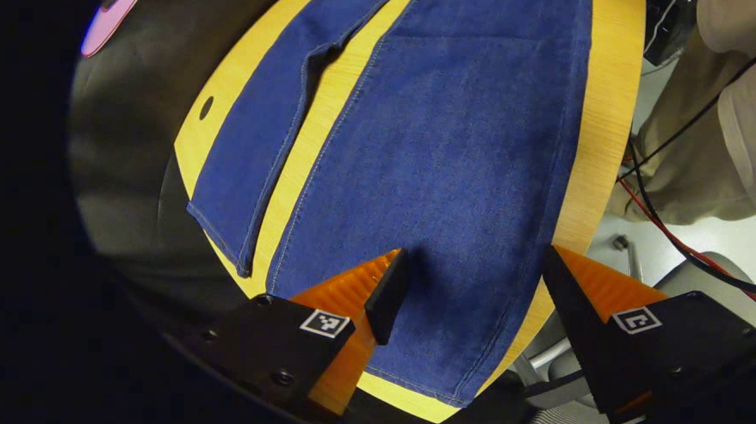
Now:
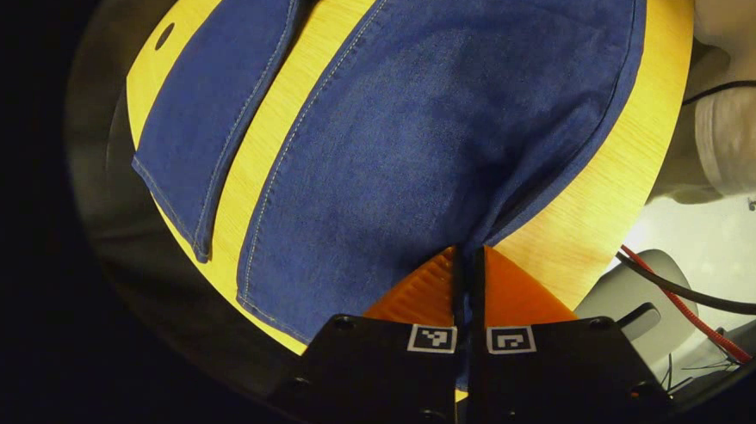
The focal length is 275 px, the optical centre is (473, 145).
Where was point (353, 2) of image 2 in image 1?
[350, 66]
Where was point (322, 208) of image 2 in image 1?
[340, 219]
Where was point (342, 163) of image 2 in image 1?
[354, 181]
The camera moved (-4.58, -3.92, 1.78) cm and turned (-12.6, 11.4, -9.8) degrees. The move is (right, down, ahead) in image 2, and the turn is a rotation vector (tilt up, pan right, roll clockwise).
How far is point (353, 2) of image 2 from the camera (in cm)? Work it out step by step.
In image 1: (350, 66)
Lens distortion: too large to triangulate
Estimated depth ≈ 17.7 cm
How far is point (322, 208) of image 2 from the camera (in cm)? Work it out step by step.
In image 1: (340, 219)
Lens distortion: too large to triangulate
Estimated depth ≈ 14.2 cm
